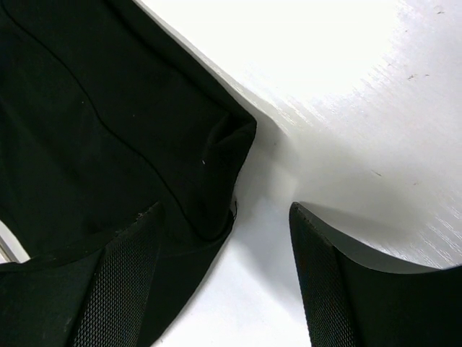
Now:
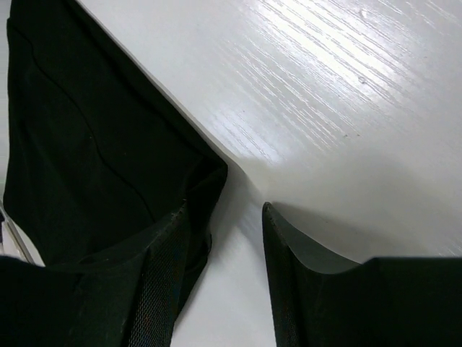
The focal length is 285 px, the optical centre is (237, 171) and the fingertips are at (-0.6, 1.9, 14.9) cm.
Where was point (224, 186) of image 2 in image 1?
[252, 145]
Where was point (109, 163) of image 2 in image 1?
[110, 128]
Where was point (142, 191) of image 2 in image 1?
[153, 158]
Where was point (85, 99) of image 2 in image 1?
[76, 55]
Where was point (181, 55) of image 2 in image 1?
out of view
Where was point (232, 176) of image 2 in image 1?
[263, 132]
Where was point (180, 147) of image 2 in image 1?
[201, 104]
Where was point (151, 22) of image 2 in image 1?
out of view
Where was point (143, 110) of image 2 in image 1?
[154, 64]
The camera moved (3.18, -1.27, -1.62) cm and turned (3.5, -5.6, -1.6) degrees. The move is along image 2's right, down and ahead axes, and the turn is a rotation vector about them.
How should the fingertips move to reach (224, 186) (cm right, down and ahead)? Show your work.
Match in image 1: (252, 145)
Lens distortion: small
Without the rotation = (252, 145) rotated by (-3.5, 5.6, 1.6) degrees = (281, 163)
Disparity in x = 281 - 224 = 57 px
Pixels from centre = 281 - 237 = 44 px
Depth = (focal length · move right - pixels from centre · move ahead) / disparity = (285 · 3.18 - 44 · (-1.62)) / 57 = (906.3 - (-71.28)) / 57 = 977.58 / 57 = 17.2 cm
Right of the camera = (x - centre x) · depth / focal length = (224 - 237) · 17.2 / 285 = -0.8 cm
Down from the camera = (y - centre y) · depth / focal length = (186 - 171) · 17.2 / 285 = 0.9 cm
From the fingertips = (right, down, depth) - fingertips = (-0.8, 0.9, 17.2) - (-0.6, 1.9, 14.9) = (-0.2, -1.0, 2.3) cm
Between the fingers? no
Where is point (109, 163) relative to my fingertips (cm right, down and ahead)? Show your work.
Match in image 1: (110, 128)
Lens distortion: small
Without the rotation = (110, 128) rotated by (-3.5, 5.6, 1.6) degrees = (144, 144)
Disparity in x = 144 - 109 = 35 px
Pixels from centre = 144 - 237 = -93 px
Depth = (focal length · move right - pixels from centre · move ahead) / disparity = (285 · 3.18 - (-93) · (-1.62)) / 35 = (906.3 - 150.66) / 35 = 755.64 / 35 = 21.6 cm
Right of the camera = (x - centre x) · depth / focal length = (109 - 237) · 21.6 / 285 = -9.7 cm
Down from the camera = (y - centre y) · depth / focal length = (163 - 171) · 21.6 / 285 = -0.6 cm
From the fingertips = (right, down, depth) - fingertips = (-9.7, -0.6, 21.6) - (-0.6, 1.9, 14.9) = (-9.1, -2.5, 6.7) cm
Between the fingers? no
